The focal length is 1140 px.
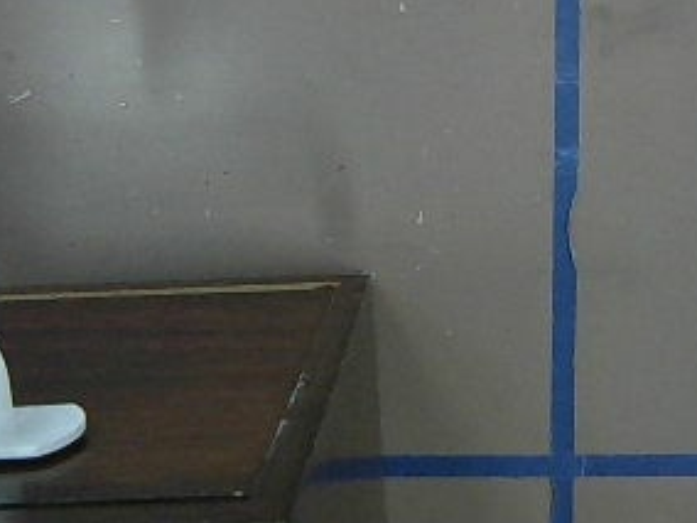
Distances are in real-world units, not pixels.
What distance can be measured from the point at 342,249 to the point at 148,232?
0.081 meters

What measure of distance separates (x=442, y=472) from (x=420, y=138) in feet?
0.474

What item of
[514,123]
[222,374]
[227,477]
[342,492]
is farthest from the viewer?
[342,492]

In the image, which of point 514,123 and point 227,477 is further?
point 514,123

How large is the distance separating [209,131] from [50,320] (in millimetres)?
95

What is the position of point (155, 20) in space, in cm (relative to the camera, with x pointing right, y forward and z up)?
(-7.7, 46.1, 9.7)

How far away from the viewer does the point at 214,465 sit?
313 mm

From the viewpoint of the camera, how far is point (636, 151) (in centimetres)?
45.3

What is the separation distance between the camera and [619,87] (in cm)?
44.7

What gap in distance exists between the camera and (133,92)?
46.9 cm

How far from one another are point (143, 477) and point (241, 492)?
0.097 feet

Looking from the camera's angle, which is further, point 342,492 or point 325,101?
point 342,492

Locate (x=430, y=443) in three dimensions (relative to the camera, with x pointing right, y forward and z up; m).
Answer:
(0.035, 0.495, -0.077)

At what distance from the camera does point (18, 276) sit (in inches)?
19.54

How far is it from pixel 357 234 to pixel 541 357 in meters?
0.093

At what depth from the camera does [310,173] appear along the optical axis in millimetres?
470

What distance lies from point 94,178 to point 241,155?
0.203 feet

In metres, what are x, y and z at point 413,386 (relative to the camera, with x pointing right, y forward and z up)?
(0.028, 0.489, -0.052)

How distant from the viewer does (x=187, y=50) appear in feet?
1.517

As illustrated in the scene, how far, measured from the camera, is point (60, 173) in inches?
18.97

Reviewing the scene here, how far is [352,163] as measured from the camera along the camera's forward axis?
46.7 cm

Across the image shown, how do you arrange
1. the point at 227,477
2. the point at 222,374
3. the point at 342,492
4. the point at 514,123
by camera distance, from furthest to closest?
the point at 342,492, the point at 514,123, the point at 222,374, the point at 227,477

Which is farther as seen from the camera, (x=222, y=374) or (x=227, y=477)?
(x=222, y=374)
